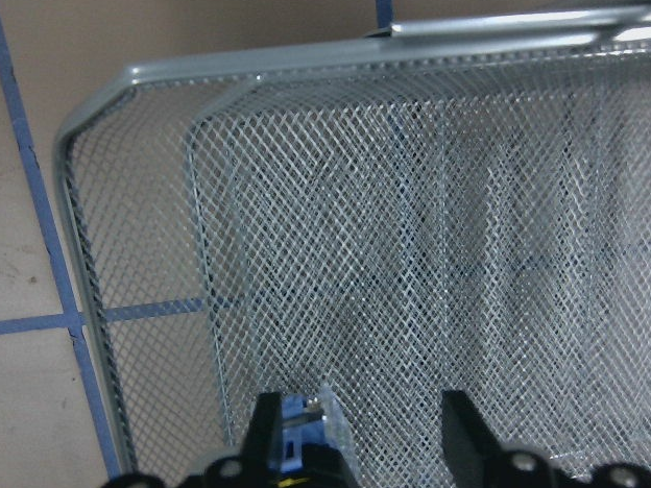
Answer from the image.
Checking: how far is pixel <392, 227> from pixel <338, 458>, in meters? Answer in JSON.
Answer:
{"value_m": 0.151}
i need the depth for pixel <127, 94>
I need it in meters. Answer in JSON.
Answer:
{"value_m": 0.131}
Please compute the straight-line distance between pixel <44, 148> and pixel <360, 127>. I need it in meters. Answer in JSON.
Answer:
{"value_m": 0.200}
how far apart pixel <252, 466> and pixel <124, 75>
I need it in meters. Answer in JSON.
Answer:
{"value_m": 0.103}
